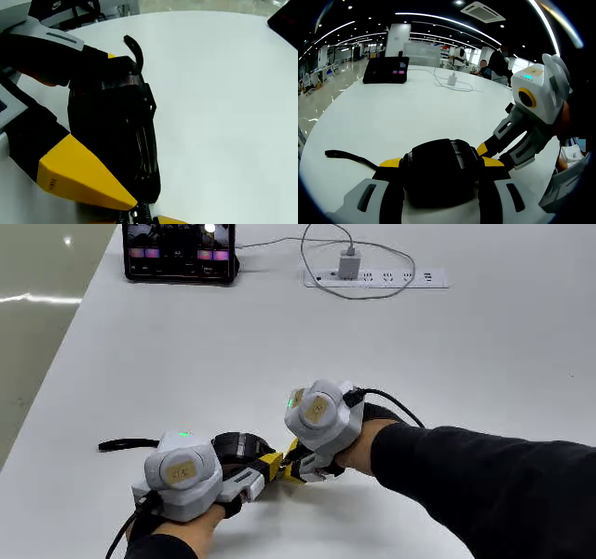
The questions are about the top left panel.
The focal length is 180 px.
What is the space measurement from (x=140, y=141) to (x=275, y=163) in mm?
132

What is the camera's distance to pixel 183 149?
154 mm

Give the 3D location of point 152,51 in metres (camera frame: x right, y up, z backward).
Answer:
(0.006, 0.087, -0.255)

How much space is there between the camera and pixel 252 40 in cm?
27.5

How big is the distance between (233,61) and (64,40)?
213 mm

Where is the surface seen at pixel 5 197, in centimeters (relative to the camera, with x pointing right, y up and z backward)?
(-14.0, -8.2, -12.4)

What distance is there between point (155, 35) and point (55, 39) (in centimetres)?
19.9

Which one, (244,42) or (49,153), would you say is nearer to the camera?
(49,153)

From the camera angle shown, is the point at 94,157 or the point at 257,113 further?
the point at 257,113

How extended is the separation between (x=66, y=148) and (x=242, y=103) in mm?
179

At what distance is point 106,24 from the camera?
38.0 centimetres

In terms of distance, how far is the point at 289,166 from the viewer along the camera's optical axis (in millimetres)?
133

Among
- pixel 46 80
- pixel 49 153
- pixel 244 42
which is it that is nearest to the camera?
pixel 49 153

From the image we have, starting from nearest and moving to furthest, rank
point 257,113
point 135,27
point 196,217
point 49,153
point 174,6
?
point 49,153 < point 196,217 < point 257,113 < point 135,27 < point 174,6

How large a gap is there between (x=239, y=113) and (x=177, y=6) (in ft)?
8.67

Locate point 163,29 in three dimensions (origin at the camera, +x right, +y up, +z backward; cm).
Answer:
(2.8, 15.2, -31.0)

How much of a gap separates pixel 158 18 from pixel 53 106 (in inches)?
11.04

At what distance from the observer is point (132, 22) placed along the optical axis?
0.37m

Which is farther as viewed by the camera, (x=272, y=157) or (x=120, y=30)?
(x=120, y=30)

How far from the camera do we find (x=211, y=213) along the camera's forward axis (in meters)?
0.12

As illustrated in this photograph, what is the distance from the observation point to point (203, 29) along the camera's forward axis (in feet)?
1.00

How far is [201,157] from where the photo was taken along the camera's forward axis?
0.485 ft

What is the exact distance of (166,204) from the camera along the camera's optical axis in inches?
4.91
